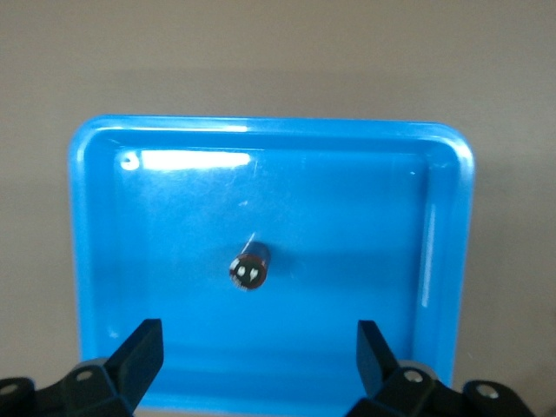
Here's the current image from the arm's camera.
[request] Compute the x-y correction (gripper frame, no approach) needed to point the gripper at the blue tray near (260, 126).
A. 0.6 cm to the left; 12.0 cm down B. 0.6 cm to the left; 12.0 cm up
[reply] B. 0.6 cm to the left; 12.0 cm up
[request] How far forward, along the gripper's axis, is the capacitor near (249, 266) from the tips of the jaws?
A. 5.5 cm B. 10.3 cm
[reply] B. 10.3 cm
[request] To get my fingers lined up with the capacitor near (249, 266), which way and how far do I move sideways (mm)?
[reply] 14 mm to the left
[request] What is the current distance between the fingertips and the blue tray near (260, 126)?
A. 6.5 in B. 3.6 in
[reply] A. 6.5 in
